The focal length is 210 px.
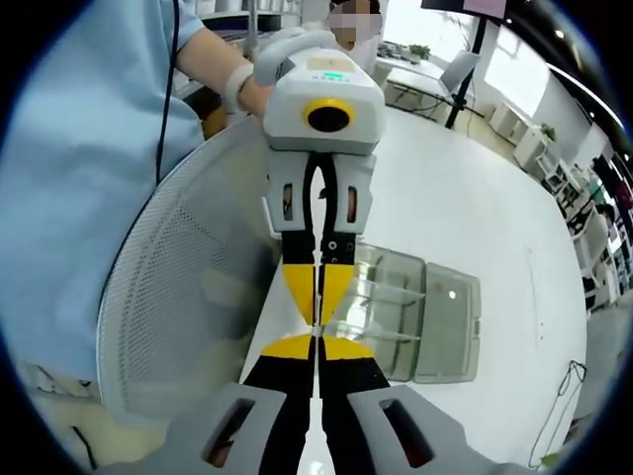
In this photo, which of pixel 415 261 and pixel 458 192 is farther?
pixel 458 192

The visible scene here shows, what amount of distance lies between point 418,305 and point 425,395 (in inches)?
5.42

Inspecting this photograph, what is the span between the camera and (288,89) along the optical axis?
83 mm

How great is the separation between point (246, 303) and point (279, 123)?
246 mm

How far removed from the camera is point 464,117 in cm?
258.2

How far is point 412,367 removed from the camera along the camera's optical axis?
194 mm

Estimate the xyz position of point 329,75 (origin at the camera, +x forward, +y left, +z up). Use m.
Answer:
(0.079, -0.006, 0.083)

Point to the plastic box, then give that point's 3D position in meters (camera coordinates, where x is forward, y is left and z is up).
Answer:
(447, 318), at (0.239, -0.182, -0.104)

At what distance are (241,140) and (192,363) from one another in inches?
11.38

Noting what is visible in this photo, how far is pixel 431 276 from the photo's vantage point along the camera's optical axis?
26.6cm

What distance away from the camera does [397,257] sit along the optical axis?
267mm

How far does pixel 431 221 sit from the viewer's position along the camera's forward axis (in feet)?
1.163

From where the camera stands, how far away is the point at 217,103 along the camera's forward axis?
4.372 ft

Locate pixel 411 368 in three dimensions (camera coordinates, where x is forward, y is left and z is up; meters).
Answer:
(0.194, -0.110, -0.146)

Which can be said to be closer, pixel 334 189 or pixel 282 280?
pixel 334 189

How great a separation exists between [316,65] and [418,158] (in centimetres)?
46.8

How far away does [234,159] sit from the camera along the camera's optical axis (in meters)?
0.254

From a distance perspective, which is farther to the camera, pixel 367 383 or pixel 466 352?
pixel 466 352
